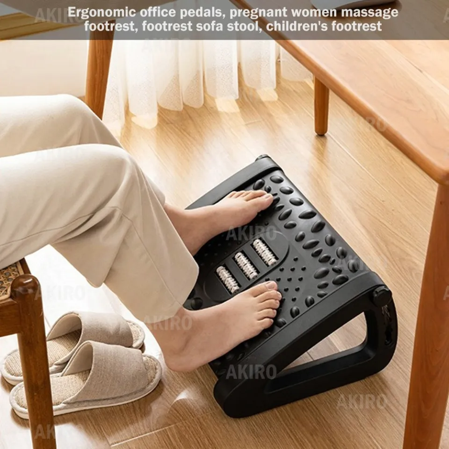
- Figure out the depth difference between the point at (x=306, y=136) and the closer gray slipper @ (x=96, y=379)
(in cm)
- Around 78 cm deeper.
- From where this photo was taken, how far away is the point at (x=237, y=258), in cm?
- Roughly 242 cm.
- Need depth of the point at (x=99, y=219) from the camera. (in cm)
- 202 cm, roughly.
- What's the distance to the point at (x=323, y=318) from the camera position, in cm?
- Looks like 221 cm.
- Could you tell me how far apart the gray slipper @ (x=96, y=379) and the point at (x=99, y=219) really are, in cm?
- Straight line: 37 cm.
